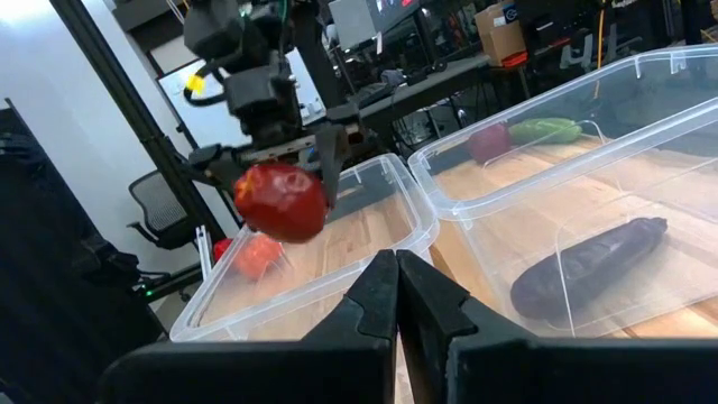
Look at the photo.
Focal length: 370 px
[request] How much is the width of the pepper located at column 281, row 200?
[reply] Somewhere near 3.4 in.
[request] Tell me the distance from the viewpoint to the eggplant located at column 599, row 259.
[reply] Looks like 9.2 in.
